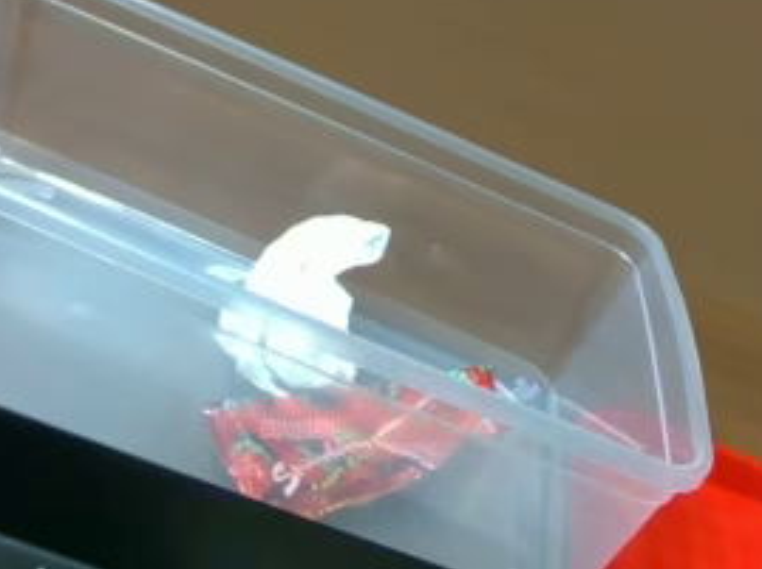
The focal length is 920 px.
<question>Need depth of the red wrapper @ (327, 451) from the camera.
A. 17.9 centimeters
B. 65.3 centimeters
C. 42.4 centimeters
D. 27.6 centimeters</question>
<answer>D</answer>
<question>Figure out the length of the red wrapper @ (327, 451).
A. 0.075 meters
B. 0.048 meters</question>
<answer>A</answer>
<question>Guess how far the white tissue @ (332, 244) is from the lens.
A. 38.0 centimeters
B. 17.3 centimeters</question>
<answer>A</answer>
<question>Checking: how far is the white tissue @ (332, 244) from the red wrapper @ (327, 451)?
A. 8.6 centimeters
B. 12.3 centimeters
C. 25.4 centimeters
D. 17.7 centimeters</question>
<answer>B</answer>
